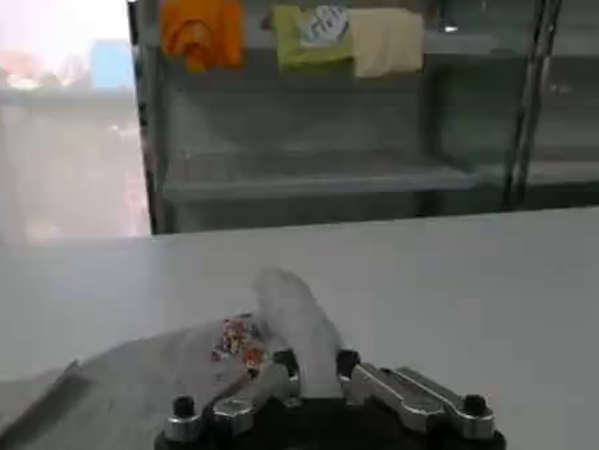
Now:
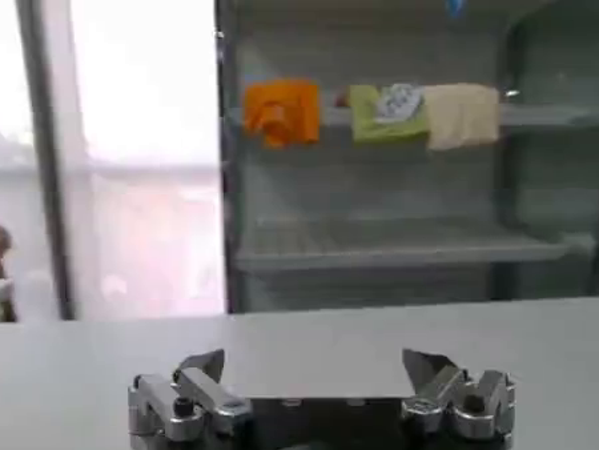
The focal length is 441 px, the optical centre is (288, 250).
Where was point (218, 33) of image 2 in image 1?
out of view
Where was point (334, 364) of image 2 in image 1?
[244, 275]
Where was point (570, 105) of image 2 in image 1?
[490, 36]
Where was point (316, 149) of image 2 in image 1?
[243, 77]
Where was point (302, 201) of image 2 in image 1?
[231, 132]
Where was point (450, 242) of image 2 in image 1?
[375, 172]
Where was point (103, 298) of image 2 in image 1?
[24, 238]
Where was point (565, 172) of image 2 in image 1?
[484, 104]
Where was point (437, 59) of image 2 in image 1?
out of view
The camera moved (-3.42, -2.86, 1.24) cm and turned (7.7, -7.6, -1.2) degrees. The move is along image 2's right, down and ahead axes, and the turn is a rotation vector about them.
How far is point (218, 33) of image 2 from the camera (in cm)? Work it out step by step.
Match in image 1: out of view, so can't triangulate
Depth by eye ~ 98.0 cm
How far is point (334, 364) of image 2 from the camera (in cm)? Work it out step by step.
Match in image 1: (244, 275)
Lens distortion: small
With the camera's turn undone = (244, 275) rotated by (-7.7, 7.6, 1.2) degrees = (301, 335)
Disparity in x = 301 - 334 = -33 px
Pixels from centre = 301 - 288 = 13 px
Depth = (focal length * move right - pixels from centre * move ahead) / disparity = (441 * (-3.42) - 13 * 1.24) / (-33) = (-1508.22 - 16.12) / (-33) = -1524.34 / (-33) = 46.2 cm
